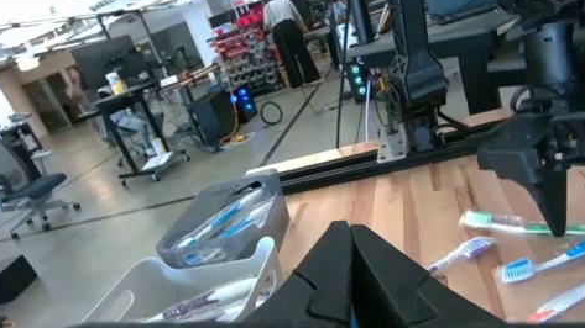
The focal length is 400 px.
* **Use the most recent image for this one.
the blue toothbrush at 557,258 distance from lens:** 0.36 metres.
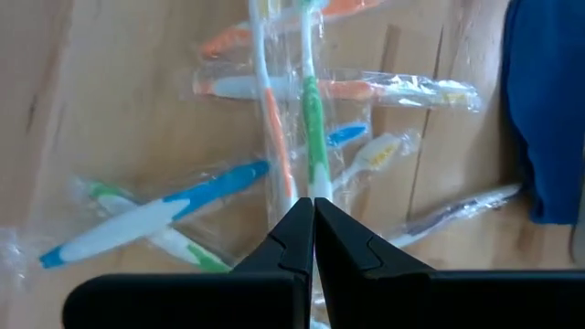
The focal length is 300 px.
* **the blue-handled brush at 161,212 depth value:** 0.15 metres.
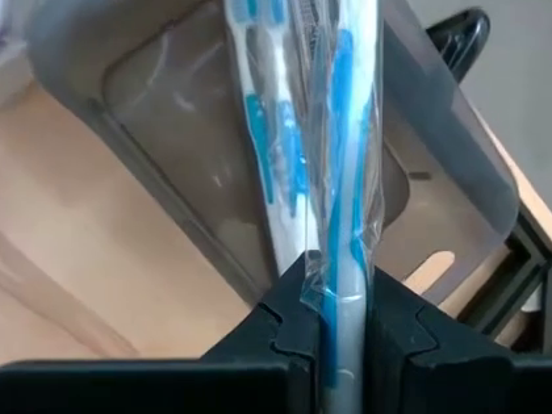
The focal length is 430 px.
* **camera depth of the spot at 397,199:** 0.27 metres.
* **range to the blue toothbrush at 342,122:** 0.08 metres.
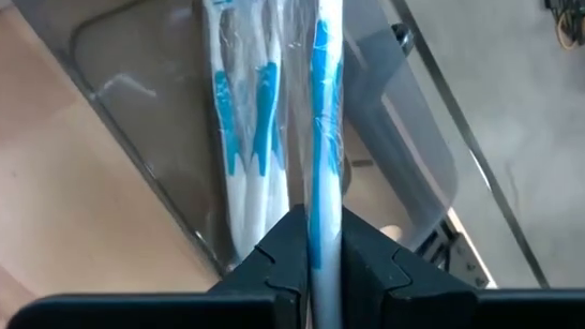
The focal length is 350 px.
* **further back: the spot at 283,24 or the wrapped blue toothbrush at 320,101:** The spot at 283,24.
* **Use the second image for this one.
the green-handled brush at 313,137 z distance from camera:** 0.18 metres.
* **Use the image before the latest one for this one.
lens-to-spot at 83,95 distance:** 0.23 metres.
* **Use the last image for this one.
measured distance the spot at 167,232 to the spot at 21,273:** 0.07 metres.
